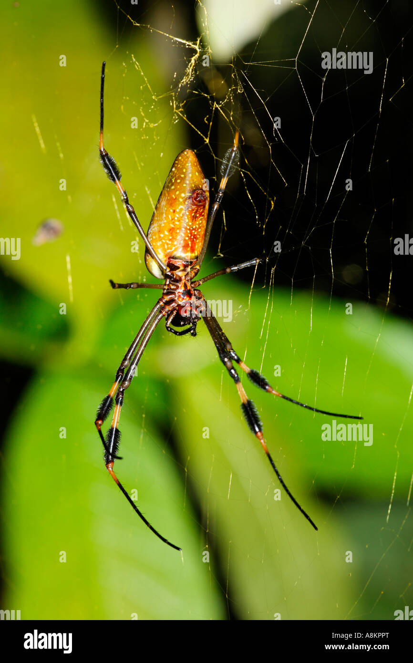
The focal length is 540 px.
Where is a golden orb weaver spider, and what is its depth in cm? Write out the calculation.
Position in the image: (181, 291)
Edge pixels: (105, 66), (178, 550)
Apparent span = √((178 - 105)² + (550 - 66)²) = 489 px
Actual span ≈ 9.5 cm
Depth = focal length · actual span / apparent span = 540 · 9.5 / 489 = 10.5 cm
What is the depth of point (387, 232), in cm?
13.1
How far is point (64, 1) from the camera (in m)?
0.109
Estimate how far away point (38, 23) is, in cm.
11.0
